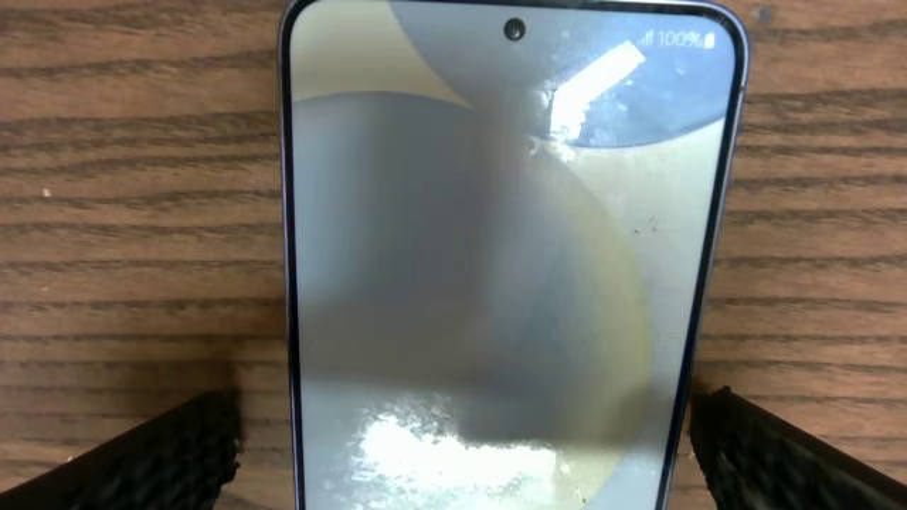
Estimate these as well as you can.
Query: How far does the TCP still need to travel forward to reach the level of the phone located at column 508, row 133?
Result: 0.2 inches.
Query: teleop check: sideways distance from claw to the phone located at column 508, row 133?
Result: Right: 0.4 inches.
Query: Vertically, in the gripper's view, how far is the phone located at column 508, row 133 from the jaws' center line?
Result: Up: 2.2 inches.
